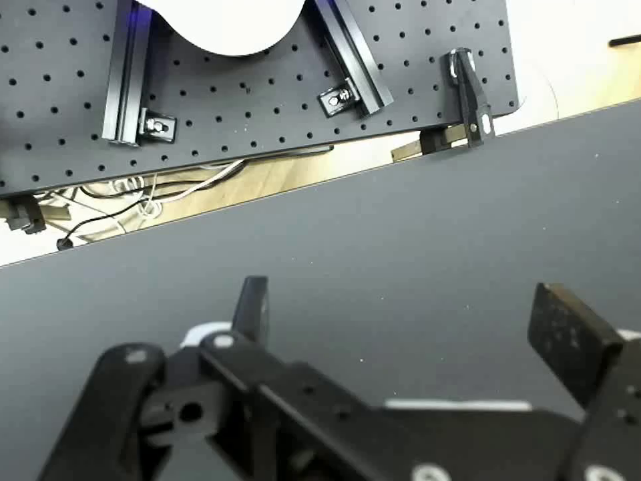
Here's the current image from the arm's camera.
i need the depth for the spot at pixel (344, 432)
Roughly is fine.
Approximately 3 inches.
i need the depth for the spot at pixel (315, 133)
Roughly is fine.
Approximately 21 inches.
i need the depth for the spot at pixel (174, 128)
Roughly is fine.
Approximately 20 inches.
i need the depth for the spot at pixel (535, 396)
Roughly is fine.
Approximately 25 inches.
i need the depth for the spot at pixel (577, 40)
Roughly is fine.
Approximately 50 inches.
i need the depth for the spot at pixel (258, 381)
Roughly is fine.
Approximately 4 inches.
